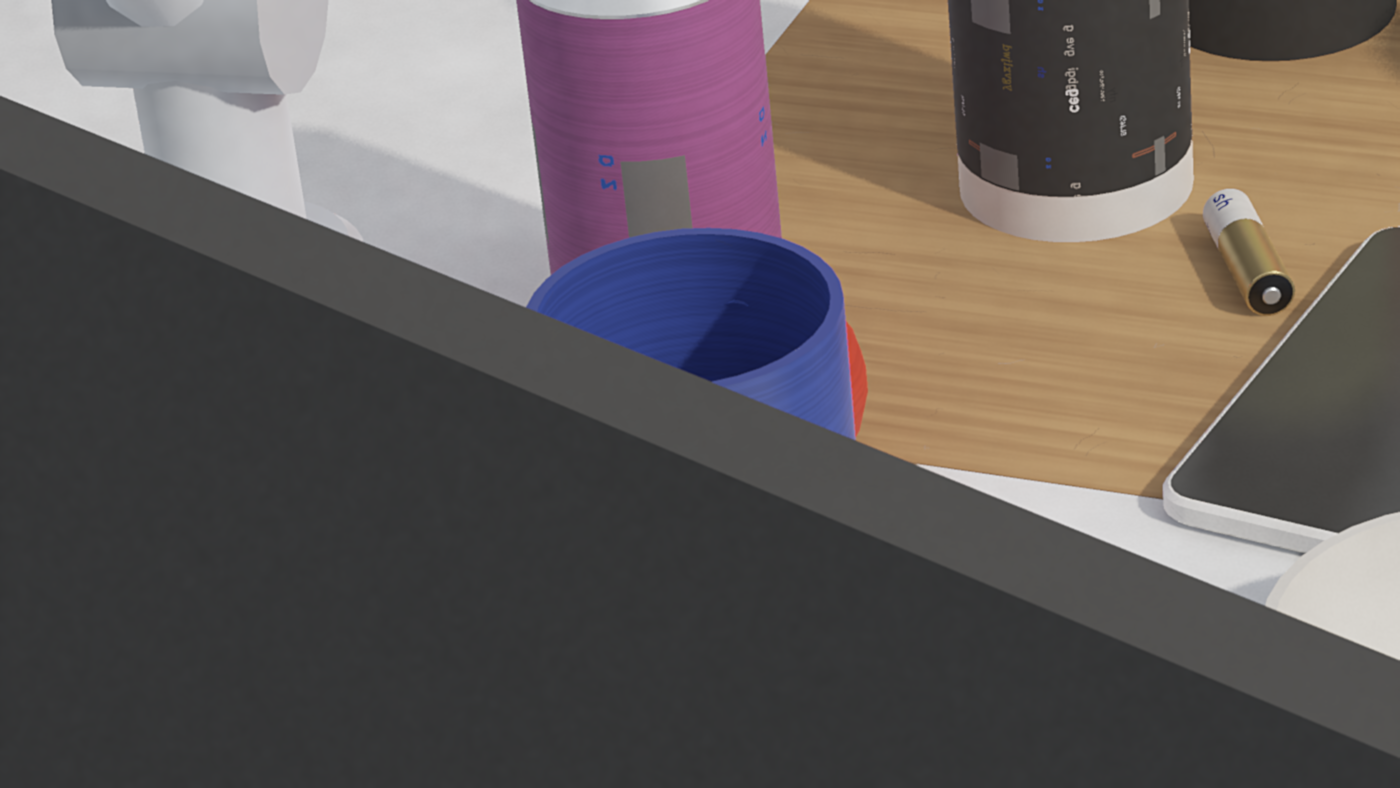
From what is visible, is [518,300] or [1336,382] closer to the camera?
[1336,382]

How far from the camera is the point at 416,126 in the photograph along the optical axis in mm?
1278

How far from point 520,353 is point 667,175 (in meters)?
0.392

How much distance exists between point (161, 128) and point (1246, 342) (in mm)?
305

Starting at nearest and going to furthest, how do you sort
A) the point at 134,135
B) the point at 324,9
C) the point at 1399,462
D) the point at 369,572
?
1. the point at 369,572
2. the point at 1399,462
3. the point at 324,9
4. the point at 134,135

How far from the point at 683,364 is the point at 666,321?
13 millimetres

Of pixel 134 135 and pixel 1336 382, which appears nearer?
pixel 1336 382

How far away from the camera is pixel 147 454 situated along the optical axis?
2.587 feet

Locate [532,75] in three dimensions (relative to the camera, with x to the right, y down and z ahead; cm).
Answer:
(-4.5, -8.6, 109.5)

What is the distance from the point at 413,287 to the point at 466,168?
529mm

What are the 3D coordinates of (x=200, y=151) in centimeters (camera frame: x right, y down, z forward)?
(-13.7, -6.6, 110.6)

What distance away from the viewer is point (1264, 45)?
1259 mm

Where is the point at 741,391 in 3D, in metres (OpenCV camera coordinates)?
(0.009, -0.001, 0.911)

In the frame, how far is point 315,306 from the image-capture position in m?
0.724

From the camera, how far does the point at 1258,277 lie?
1.125 meters

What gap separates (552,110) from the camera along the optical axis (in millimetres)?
1092

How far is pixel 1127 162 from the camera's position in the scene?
1166 mm

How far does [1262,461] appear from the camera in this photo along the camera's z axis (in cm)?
105.5

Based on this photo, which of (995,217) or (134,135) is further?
(134,135)

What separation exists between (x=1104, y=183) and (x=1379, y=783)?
59.1 centimetres

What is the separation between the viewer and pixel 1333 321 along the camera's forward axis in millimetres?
1111

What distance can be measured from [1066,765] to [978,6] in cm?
54.2

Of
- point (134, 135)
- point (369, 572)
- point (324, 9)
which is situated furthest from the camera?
point (134, 135)
